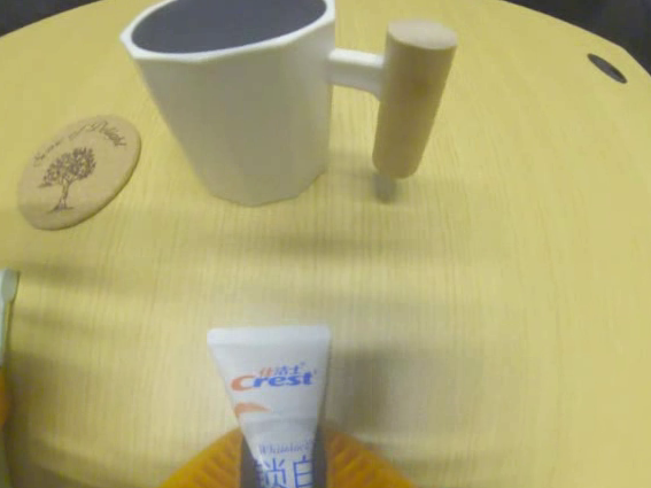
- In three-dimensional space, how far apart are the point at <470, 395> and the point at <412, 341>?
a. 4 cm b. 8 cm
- a
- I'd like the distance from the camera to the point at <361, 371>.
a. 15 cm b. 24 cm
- a
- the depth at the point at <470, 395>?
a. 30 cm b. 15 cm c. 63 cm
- b
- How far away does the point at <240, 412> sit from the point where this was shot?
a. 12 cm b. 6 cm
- a
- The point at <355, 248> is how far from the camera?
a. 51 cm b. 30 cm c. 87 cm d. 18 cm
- d
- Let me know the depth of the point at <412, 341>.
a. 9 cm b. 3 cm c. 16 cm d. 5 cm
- c
